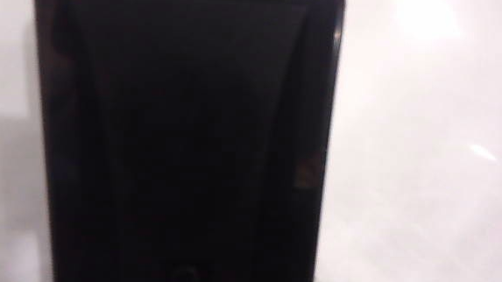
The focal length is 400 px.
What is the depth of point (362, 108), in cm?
12.5
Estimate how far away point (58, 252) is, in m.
0.072
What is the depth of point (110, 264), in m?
0.073
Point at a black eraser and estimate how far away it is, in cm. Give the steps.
Position in the image: (187, 148)
Opposite edges: (44, 146), (328, 146)
Span in the image = 328 − 44 = 284 px
Actual span ≈ 4.9 cm
Depth = focal length × actual span ÷ span in the image = 400 × 4.9 ÷ 284 = 6.9 cm
